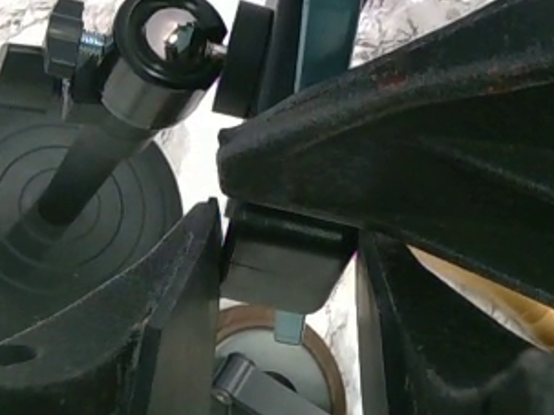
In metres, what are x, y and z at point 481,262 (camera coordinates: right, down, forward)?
(0.032, 0.009, 0.113)

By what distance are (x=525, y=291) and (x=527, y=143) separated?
27mm

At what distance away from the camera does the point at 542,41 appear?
77 mm

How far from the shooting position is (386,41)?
17.05 inches

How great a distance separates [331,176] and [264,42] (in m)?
0.054

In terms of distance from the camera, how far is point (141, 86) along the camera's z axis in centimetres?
17.0

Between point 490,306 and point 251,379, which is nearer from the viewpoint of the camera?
point 251,379

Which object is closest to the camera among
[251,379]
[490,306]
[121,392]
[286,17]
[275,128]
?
[121,392]

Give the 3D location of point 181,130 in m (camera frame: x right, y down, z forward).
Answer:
(-0.046, -0.038, 0.355)

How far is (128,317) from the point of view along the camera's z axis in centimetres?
9.1

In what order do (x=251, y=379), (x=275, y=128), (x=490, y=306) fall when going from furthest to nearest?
(x=490, y=306) → (x=251, y=379) → (x=275, y=128)

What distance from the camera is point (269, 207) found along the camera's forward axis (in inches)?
4.85

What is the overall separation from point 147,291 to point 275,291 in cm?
4.9

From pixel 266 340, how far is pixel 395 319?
25.4 centimetres

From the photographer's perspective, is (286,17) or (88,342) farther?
(286,17)

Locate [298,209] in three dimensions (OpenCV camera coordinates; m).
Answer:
(0.004, 0.000, 0.120)

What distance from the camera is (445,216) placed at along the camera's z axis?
4.50 inches

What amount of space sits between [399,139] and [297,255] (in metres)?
0.039

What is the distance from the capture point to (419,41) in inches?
3.70

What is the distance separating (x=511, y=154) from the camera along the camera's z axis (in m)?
0.097

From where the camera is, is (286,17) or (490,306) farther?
(490,306)

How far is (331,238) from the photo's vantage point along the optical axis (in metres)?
0.130
